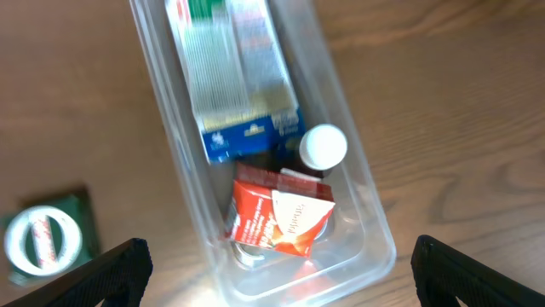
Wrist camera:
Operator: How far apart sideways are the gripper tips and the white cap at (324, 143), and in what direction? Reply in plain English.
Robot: Approximately 3.5 centimetres to the right.
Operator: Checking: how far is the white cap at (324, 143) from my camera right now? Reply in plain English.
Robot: Approximately 19.1 centimetres.
